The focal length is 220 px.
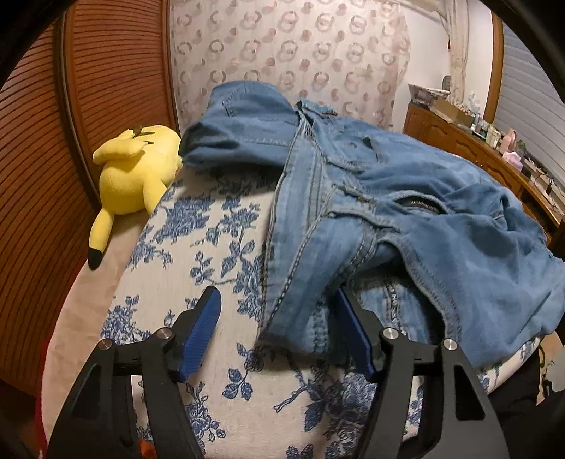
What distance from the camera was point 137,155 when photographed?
0.420 m

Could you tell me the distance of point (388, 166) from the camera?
25.6 cm

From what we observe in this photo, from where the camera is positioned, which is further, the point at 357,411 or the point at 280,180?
the point at 280,180

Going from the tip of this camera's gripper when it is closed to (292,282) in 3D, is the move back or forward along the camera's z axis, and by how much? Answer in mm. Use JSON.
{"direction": "back", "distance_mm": 28}

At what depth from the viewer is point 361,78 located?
60.00 inches

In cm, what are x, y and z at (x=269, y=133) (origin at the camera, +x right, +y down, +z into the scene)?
(-0.9, -11.7, 22.5)

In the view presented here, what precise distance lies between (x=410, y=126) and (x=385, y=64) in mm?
691

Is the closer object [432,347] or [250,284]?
[432,347]

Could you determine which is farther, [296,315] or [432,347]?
[296,315]

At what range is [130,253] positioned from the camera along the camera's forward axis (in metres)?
0.425

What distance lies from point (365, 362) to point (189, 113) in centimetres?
229.4

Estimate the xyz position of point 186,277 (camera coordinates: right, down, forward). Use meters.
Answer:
(-0.064, 0.028, 0.143)

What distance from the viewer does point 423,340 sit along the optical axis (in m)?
0.101

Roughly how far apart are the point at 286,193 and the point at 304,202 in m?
0.017

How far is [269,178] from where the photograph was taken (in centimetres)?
23.0

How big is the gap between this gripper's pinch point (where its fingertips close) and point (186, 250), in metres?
0.079

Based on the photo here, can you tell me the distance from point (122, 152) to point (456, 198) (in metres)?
0.633

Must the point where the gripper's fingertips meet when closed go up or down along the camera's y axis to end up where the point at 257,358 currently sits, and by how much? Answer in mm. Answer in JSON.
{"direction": "down", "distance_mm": 34}

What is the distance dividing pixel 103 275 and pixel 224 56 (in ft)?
6.442

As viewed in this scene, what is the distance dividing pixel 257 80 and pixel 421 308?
2.076 m

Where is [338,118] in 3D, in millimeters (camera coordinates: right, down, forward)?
(111, -217, 348)

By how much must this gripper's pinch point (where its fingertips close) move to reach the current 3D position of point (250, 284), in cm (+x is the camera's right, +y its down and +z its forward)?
(-1.7, -0.4, 1.2)

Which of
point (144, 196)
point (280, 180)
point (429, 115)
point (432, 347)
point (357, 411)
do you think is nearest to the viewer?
point (432, 347)

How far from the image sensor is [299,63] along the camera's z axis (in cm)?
147.6

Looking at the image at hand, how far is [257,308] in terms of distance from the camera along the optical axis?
13.2cm

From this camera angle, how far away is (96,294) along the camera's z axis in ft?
1.131

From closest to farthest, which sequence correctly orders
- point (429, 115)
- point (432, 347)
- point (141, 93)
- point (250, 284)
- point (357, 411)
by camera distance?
1. point (432, 347)
2. point (357, 411)
3. point (250, 284)
4. point (141, 93)
5. point (429, 115)
